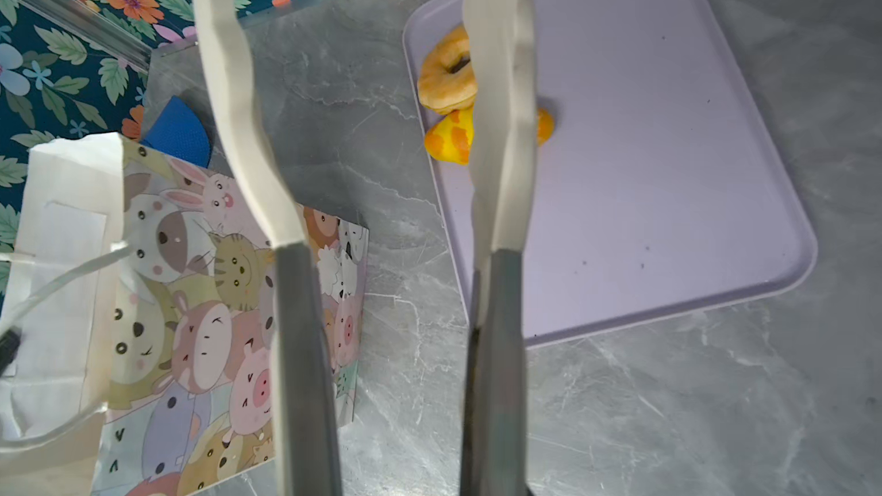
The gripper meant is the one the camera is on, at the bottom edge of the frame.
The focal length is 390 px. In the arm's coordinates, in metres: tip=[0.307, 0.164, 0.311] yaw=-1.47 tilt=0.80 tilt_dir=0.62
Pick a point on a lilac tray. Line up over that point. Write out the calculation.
Lilac tray: pixel (670, 226)
Going straight down, the gripper lands at: (548, 380)
Offset right in the image: about 0.108 m
Offset up in the image: about 0.121 m
Image right, in the arm's axes = (cos(yaw), sin(yaw)) = (cos(-1.47), sin(-1.47)) = (0.101, -0.995)
Image up, in the arm's axes = (-sin(yaw), cos(yaw)) = (0.995, 0.101)
Move = offset right * image right + offset up * image up = 0.108 * (0.101, -0.995) + 0.121 * (0.995, 0.101) = (0.131, -0.095) m
Goal = tip + move = (0.307, 0.164) + (0.131, -0.095) = (0.438, 0.069) m
Length of the move = sqrt(0.131^2 + (-0.095)^2) = 0.162 m
Lined up before moving (within 0.02 m)? 0.162 >= 0.02, so no
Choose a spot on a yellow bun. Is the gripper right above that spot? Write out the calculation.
Yellow bun: pixel (448, 90)
Going straight down, the gripper lands at: (548, 380)
Offset right in the image: about -0.064 m
Offset up in the image: about 0.259 m
Image right, in the arm's axes = (cos(yaw), sin(yaw)) = (cos(-1.47), sin(-1.47)) = (0.101, -0.995)
Image up, in the arm's axes = (-sin(yaw), cos(yaw)) = (0.995, 0.101)
Move = offset right * image right + offset up * image up = -0.064 * (0.101, -0.995) + 0.259 * (0.995, 0.101) = (0.251, 0.090) m
Goal = tip + move = (0.307, 0.164) + (0.251, 0.090) = (0.558, 0.254) m
Length of the move = sqrt(0.251^2 + 0.090^2) = 0.267 m
Lined up (within 0.02 m)? 0.267 >= 0.02, so no
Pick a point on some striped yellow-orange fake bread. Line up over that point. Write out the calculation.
Striped yellow-orange fake bread: pixel (448, 140)
Going straight down, the gripper lands at: (548, 380)
Offset right in the image: about -0.071 m
Offset up in the image: about 0.218 m
Image right, in the arm's axes = (cos(yaw), sin(yaw)) = (cos(-1.47), sin(-1.47)) = (0.101, -0.995)
Image up, in the arm's axes = (-sin(yaw), cos(yaw)) = (0.995, 0.101)
Move = offset right * image right + offset up * image up = -0.071 * (0.101, -0.995) + 0.218 * (0.995, 0.101) = (0.210, 0.093) m
Goal = tip + move = (0.307, 0.164) + (0.210, 0.093) = (0.517, 0.257) m
Length of the move = sqrt(0.210^2 + 0.093^2) = 0.230 m
Lined up before moving (within 0.02 m)? 0.230 >= 0.02, so no
